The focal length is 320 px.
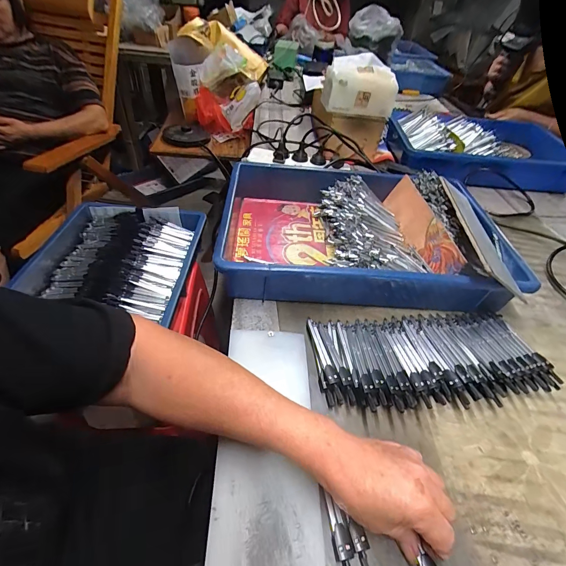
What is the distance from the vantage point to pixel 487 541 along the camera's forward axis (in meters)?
0.276

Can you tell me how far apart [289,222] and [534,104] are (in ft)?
2.998

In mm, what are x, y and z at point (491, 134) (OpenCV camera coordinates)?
(444, -317, 675)

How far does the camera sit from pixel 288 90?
111.0 centimetres

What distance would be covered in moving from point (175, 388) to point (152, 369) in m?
0.024

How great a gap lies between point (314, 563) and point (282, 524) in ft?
0.115

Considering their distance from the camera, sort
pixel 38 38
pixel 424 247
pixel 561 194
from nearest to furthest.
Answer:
pixel 424 247
pixel 561 194
pixel 38 38

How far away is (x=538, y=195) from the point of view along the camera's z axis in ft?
2.309

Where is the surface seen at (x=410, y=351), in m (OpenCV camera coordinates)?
(0.155, 0.083, 0.386)

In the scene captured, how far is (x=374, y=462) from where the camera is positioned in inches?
9.82

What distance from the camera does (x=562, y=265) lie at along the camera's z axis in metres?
0.534

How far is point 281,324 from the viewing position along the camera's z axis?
424mm

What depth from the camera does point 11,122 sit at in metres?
0.847

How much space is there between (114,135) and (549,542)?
1391 mm

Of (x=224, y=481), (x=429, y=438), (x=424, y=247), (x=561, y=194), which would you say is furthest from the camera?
(x=561, y=194)

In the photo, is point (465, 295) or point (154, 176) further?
point (154, 176)

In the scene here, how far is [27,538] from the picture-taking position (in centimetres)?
19.0

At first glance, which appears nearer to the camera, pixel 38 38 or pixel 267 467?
pixel 267 467

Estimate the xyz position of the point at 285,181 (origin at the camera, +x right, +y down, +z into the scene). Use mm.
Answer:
(4, -189, 589)

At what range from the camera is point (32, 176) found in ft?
3.037

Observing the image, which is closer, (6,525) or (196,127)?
(6,525)

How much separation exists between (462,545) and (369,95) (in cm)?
73.7

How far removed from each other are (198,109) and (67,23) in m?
0.381
